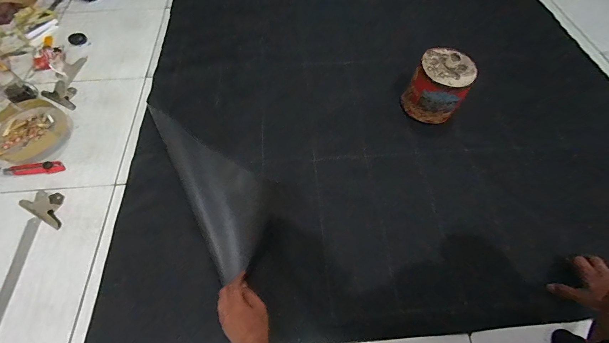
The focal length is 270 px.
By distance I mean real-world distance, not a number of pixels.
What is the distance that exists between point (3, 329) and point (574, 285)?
115.2 centimetres

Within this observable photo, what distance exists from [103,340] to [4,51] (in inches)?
42.74

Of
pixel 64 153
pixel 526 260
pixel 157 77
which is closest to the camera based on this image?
pixel 526 260

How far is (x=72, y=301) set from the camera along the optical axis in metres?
0.584

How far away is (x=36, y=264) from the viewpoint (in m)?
0.616

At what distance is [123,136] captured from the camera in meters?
0.770

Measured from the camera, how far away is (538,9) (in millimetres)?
1086

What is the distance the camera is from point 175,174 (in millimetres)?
696

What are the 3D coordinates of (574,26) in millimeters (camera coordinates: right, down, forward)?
(999, -537, 1003)

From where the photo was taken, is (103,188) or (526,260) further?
(103,188)

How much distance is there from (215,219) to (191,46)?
24.95 inches

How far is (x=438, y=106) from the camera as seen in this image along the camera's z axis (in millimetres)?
737

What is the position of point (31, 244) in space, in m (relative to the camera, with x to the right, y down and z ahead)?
(-0.634, 0.170, 0.629)

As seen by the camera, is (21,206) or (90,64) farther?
(90,64)

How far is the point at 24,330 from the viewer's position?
1.818 feet

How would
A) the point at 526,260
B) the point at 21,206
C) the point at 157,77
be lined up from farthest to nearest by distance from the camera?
the point at 157,77, the point at 21,206, the point at 526,260

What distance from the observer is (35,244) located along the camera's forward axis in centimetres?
63.0

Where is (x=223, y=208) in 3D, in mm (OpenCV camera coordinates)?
(-194, 89, 650)

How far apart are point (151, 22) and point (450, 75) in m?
1.065

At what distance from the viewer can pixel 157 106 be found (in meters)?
0.788

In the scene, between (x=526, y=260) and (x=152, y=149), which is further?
(x=152, y=149)

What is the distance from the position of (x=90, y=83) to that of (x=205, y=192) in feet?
1.921

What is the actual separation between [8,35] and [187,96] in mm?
800
